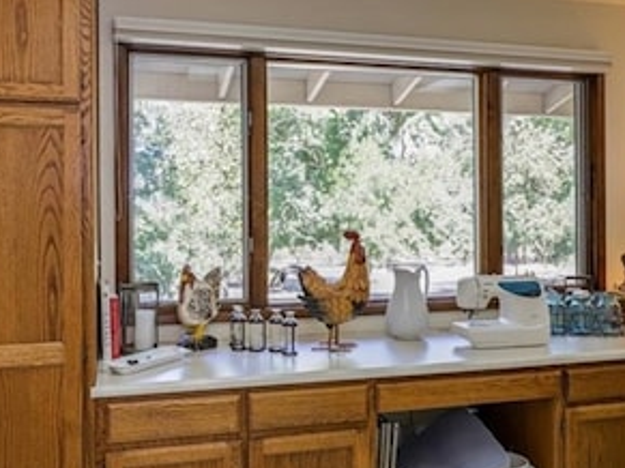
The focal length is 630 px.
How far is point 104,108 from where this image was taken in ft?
8.64

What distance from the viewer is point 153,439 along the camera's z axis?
7.13 ft

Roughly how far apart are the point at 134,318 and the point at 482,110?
2.02m

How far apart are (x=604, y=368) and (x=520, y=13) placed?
1790 millimetres

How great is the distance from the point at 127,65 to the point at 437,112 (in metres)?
1.55

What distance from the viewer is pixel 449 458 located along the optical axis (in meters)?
2.79

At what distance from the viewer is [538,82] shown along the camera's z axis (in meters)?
3.44

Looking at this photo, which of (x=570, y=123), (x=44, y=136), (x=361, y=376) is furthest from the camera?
(x=570, y=123)

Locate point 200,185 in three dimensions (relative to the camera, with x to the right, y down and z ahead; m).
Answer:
(-0.52, -0.23, 2.87)

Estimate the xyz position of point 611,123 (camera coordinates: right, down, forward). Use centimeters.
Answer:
(160, -61, 350)

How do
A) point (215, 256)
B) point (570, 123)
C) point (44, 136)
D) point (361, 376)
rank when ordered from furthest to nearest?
point (570, 123)
point (215, 256)
point (361, 376)
point (44, 136)

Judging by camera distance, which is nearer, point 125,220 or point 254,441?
point 254,441

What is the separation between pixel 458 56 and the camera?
10.3 feet

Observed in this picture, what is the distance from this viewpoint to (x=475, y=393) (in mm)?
2549

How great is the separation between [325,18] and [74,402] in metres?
1.98

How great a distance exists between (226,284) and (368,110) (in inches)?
43.5

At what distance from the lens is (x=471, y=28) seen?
320cm

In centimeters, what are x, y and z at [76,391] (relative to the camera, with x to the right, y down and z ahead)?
(-78, 51, 207)

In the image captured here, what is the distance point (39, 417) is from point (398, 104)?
2142mm

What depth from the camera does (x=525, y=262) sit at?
11.3ft

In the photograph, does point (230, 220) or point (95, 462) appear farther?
point (230, 220)

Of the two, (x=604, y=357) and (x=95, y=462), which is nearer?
(x=95, y=462)

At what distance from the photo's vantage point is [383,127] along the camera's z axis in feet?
10.4
